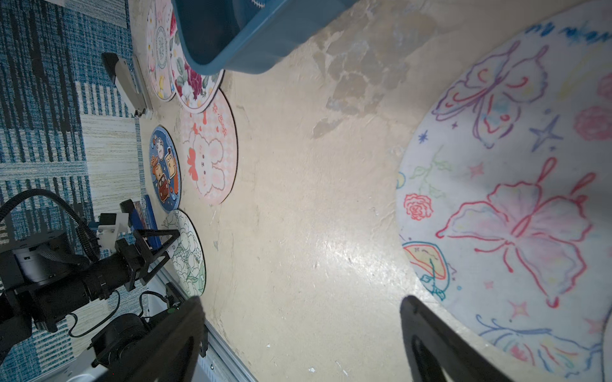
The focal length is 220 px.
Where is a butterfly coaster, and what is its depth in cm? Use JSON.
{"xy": [513, 198], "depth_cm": 12.7}
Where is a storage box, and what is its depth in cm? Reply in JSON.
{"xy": [251, 42], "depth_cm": 16.3}
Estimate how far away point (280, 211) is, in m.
0.258
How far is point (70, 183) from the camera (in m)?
0.550
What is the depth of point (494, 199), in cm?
13.3
